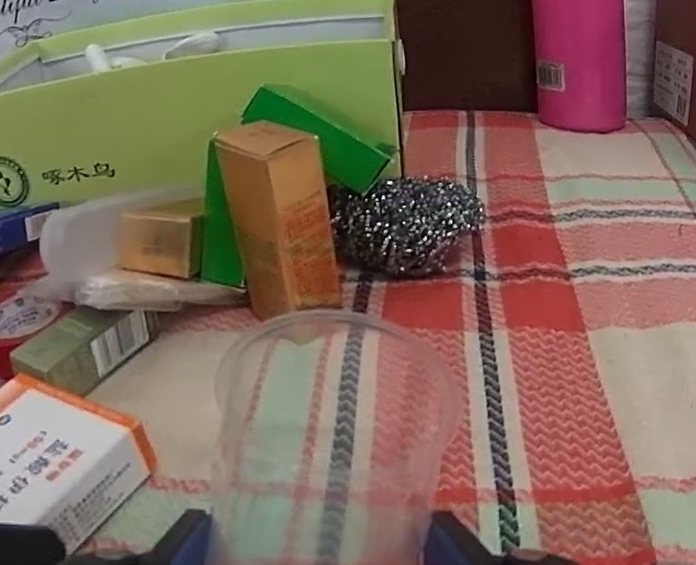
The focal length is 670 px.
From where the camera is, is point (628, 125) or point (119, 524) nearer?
point (119, 524)

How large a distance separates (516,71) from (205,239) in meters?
0.31

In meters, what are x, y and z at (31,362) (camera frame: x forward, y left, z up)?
(0.223, 0.115, -0.027)

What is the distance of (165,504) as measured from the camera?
190 mm

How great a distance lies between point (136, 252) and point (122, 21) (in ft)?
0.99

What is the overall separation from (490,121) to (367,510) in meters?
0.37

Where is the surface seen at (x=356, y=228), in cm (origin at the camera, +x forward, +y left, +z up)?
(28.1, -0.4, 2.3)

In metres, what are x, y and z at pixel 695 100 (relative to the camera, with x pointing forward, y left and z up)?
(0.391, -0.230, 0.127)

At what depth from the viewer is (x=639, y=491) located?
18.0 cm

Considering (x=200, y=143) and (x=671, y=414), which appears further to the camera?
(x=200, y=143)

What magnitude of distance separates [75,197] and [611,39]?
348 millimetres

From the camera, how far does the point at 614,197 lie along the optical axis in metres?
0.34

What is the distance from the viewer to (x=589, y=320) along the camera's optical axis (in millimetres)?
256

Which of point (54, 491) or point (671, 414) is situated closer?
point (54, 491)

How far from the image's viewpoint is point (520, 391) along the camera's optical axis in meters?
0.22

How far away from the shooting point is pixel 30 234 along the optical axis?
31.8 centimetres

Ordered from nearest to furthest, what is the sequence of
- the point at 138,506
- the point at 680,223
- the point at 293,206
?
the point at 138,506, the point at 293,206, the point at 680,223

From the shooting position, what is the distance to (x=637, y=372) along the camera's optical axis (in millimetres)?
227

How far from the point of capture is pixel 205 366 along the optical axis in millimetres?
248

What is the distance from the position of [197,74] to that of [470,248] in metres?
0.16

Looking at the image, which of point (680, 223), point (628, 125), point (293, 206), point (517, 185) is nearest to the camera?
point (293, 206)

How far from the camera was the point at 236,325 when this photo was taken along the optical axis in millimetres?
272

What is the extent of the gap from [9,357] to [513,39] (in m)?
0.40
